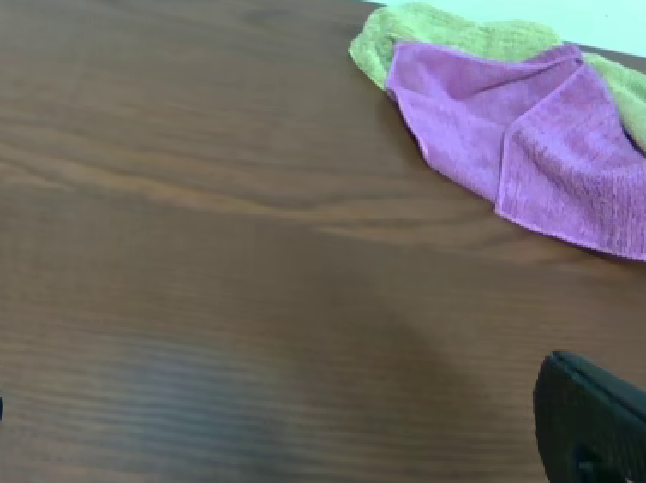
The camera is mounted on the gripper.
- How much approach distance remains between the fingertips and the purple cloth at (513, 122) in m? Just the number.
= 0.305
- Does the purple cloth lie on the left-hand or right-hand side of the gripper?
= right
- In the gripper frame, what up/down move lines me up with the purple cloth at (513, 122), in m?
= down: 0.047
